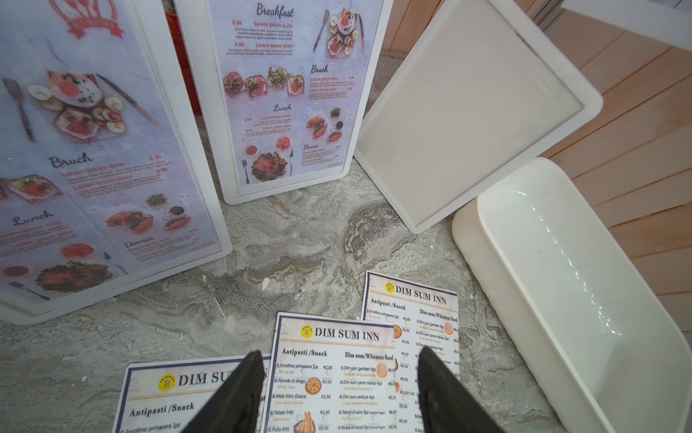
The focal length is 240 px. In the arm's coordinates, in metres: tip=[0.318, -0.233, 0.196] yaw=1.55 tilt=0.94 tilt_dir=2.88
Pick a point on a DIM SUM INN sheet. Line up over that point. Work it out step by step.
DIM SUM INN sheet: at (330, 391)
Where the gripper would land: (286, 347)
Error right in the picture ≈ 0.048 m
Error up in the picture ≈ -0.039 m
Picture right, in the arm's axes = (cos(yaw), sin(yaw)) = (cos(1.55), sin(1.55)) = (0.021, 1.000)
Picture up, in the arm's axes = (-sin(yaw), cos(yaw)) = (-1.000, 0.021)
Move = error right · picture right + error up · picture up = 0.048 · (0.021, 1.000) + (-0.039) · (-1.000, 0.021) = (0.040, 0.047) m
Goal = tip + move = (0.318, -0.233) + (0.040, 0.047) = (0.358, -0.186) m
Distance to move = √(0.040² + 0.047²) = 0.062 m
Lined up before moving (within 0.02 m)? 0.062 ≥ 0.02, so no
